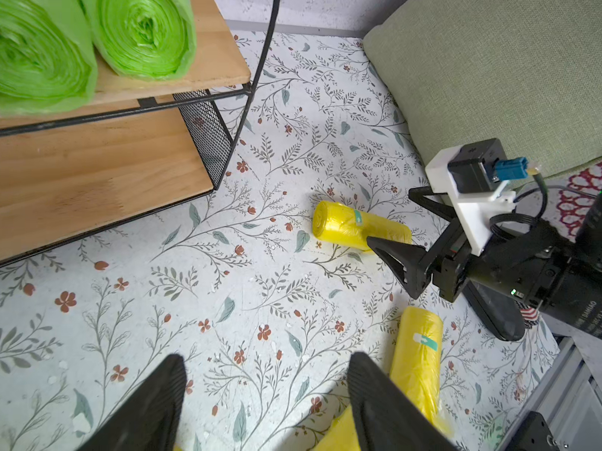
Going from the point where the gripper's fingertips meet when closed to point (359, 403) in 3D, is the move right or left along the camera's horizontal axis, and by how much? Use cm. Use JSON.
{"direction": "right", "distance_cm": 3.1}

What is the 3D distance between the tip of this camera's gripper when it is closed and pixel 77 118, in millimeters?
140

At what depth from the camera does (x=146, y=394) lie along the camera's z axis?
0.224ft

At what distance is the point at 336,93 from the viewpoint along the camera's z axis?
0.464 m

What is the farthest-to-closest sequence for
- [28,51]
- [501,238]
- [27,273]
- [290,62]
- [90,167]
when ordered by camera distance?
[290,62] → [501,238] → [90,167] → [27,273] → [28,51]

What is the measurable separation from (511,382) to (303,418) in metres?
0.379

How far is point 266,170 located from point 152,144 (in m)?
0.142

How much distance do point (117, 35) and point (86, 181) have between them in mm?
176

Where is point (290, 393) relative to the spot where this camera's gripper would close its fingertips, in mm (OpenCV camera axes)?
(-3, 123, 183)

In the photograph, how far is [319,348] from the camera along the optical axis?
308 mm

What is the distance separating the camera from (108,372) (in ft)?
0.683

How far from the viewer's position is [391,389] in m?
0.075

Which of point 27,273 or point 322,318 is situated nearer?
point 27,273

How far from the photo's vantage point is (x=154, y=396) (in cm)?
6.9

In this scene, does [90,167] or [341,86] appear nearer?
[90,167]

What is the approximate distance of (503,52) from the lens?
1.280 feet

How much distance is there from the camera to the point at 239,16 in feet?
1.403

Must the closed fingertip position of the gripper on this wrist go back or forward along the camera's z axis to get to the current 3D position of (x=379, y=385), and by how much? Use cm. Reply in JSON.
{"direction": "back", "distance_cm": 1.8}

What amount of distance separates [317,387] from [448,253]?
197 millimetres

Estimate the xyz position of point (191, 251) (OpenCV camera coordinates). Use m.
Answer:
(-0.124, 0.028, 0.271)

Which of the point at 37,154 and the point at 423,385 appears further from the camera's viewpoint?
the point at 423,385

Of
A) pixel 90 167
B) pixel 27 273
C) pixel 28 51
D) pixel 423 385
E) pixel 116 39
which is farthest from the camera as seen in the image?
pixel 423 385

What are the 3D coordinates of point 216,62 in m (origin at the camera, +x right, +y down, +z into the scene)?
(-0.054, -0.096, 0.153)

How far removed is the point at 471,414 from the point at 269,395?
31.3 cm

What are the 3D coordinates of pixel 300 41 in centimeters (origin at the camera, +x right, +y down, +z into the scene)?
(-0.4, -31.6, 46.2)

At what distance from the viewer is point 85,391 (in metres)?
0.197

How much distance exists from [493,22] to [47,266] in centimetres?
61.9
